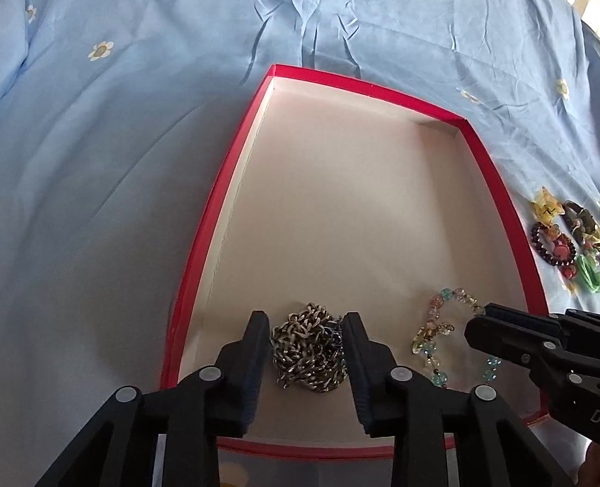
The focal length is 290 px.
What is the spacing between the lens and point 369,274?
0.157 meters

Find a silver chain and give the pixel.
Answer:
(309,351)

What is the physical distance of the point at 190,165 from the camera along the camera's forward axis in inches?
6.74

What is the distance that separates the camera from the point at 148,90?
248 mm

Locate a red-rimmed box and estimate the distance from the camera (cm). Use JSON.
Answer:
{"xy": [206, 230], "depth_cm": 13.0}

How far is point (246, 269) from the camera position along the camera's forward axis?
0.479 ft

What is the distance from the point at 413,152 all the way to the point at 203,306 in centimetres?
21.1

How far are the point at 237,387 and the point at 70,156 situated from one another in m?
0.247

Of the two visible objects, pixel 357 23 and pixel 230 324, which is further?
pixel 357 23

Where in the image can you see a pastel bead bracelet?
(439,337)

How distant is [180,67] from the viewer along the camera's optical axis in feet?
0.946

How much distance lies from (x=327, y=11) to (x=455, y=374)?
47.2 cm

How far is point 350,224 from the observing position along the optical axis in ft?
0.574

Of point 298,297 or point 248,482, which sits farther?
point 298,297

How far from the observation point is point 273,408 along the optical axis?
111 mm

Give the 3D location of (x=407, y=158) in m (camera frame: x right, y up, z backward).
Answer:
(0.091, 0.073, -0.226)

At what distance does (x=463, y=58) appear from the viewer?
1.193 ft

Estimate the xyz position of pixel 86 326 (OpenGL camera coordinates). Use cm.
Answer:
(-10.2, -3.9, -10.4)

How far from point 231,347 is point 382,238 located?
11.6cm

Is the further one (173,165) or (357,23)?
(357,23)
